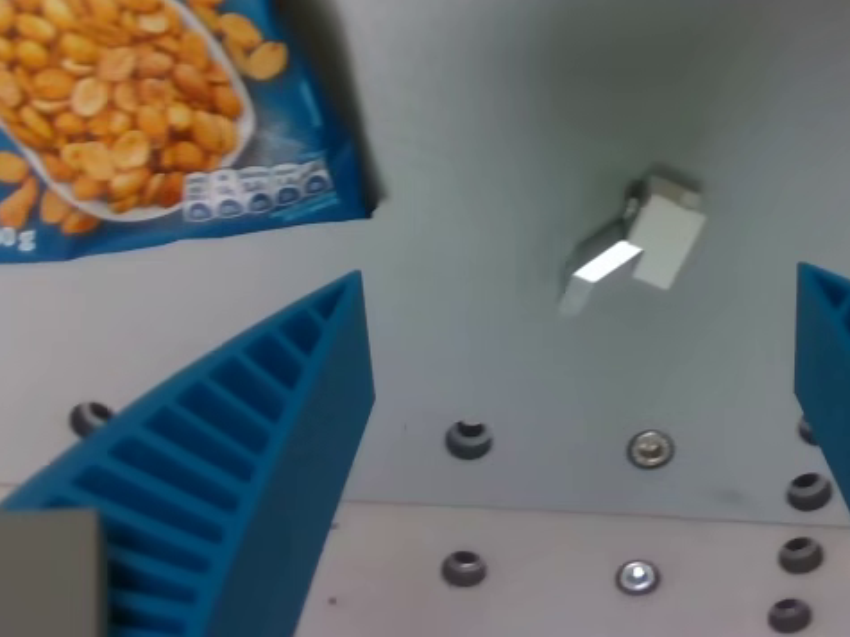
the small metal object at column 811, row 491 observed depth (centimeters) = 42.5
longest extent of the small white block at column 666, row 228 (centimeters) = 3.3
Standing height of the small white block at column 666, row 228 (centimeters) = 2.3
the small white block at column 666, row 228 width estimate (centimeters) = 2.1
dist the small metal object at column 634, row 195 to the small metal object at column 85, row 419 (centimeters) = 22.1
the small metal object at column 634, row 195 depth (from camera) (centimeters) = 37.5
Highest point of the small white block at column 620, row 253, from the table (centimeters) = 2.2
